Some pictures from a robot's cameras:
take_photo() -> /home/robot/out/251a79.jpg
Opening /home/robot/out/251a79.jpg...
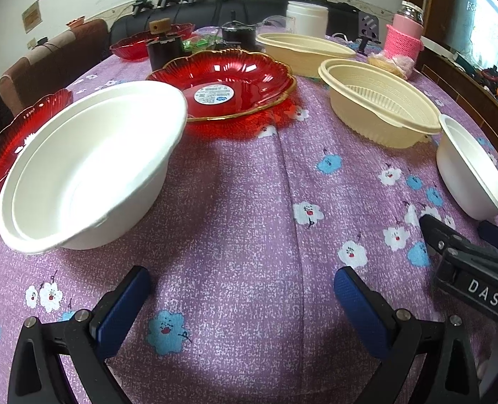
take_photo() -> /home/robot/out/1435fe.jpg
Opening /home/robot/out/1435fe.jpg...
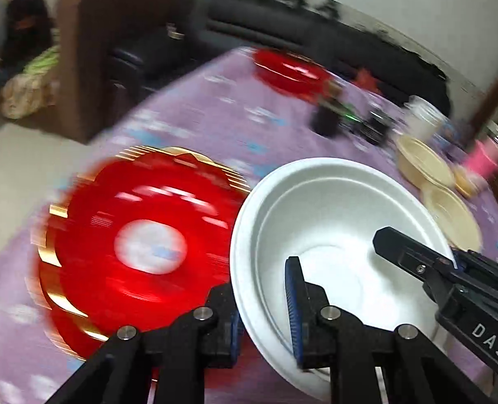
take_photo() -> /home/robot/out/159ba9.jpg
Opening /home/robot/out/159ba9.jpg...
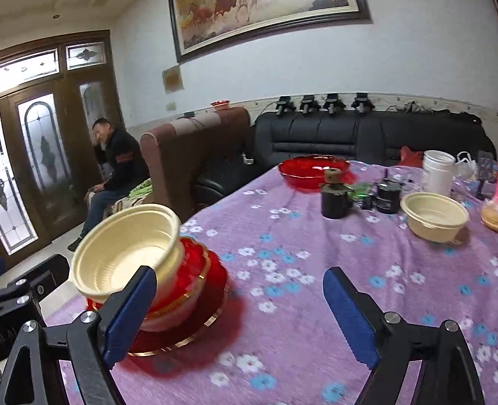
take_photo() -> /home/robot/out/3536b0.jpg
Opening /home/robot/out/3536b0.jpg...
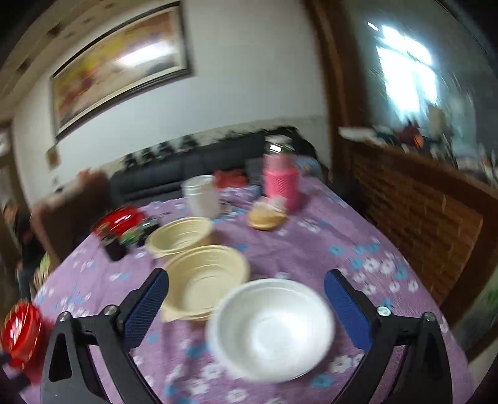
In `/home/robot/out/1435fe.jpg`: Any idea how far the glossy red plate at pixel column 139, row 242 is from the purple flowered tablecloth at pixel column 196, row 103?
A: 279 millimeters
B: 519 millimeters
A
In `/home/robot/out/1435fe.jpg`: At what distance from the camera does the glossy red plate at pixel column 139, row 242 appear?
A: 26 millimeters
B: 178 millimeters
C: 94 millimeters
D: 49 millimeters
B
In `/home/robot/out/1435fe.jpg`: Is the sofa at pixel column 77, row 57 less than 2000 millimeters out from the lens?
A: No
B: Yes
B
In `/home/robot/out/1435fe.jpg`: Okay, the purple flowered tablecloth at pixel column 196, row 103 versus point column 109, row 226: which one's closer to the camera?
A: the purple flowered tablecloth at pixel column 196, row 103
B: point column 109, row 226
B
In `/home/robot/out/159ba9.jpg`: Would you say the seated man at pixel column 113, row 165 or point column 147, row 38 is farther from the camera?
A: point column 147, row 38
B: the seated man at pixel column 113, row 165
A
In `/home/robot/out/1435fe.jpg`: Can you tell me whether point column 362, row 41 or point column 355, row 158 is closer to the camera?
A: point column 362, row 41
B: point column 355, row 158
B
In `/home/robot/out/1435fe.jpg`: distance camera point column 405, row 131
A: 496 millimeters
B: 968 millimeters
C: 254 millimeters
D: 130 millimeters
A
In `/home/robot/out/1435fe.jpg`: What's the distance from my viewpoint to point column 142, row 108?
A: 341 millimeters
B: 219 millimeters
A
